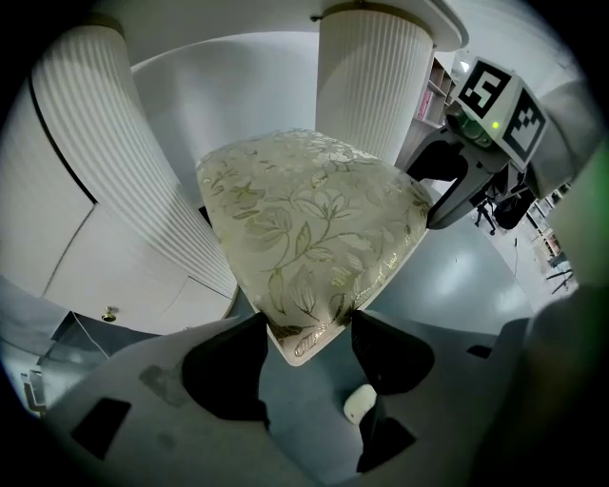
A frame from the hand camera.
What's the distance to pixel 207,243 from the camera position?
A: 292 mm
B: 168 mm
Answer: A: 292 mm
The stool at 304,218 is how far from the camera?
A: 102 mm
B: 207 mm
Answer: A: 102 mm
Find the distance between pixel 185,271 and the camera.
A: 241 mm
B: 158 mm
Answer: A: 241 mm
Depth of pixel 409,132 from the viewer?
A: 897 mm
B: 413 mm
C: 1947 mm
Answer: A: 897 mm
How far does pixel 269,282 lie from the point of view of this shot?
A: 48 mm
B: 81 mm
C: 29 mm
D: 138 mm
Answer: B: 81 mm
